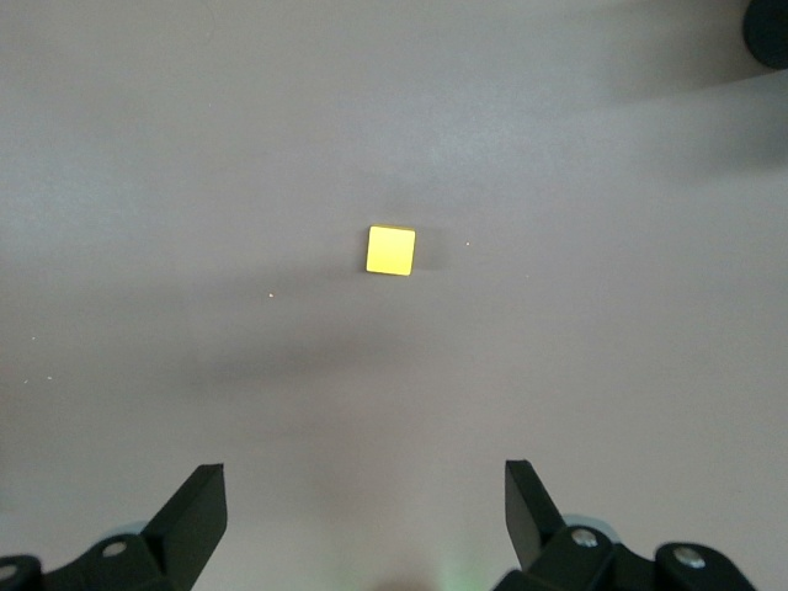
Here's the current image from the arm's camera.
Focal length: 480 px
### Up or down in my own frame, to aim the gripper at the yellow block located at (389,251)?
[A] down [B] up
B

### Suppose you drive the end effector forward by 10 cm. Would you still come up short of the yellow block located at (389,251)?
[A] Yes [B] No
A

